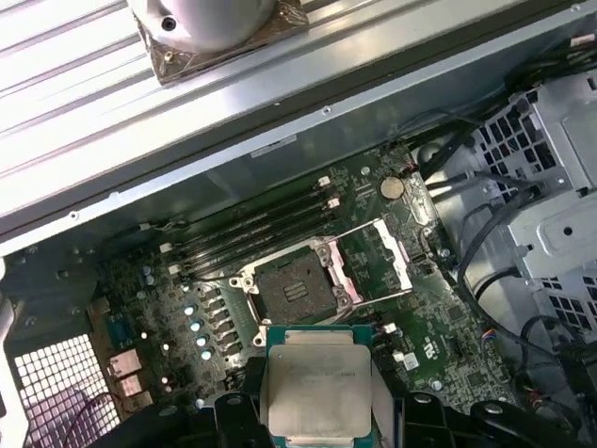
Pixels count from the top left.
Measured from the camera, the cpu at <318, 390> is 15 centimeters away.
From where the picture was taken, the point at <237, 162> is about 23 centimeters away.
The point at <480, 209> lies at roughly 34 centimeters from the camera.
Between the point at <322, 360> and the point at <524, 309>, the one lying at greater depth is the point at <524, 309>.
Measured from the camera, the point at <471, 35> is 19 centimeters away.
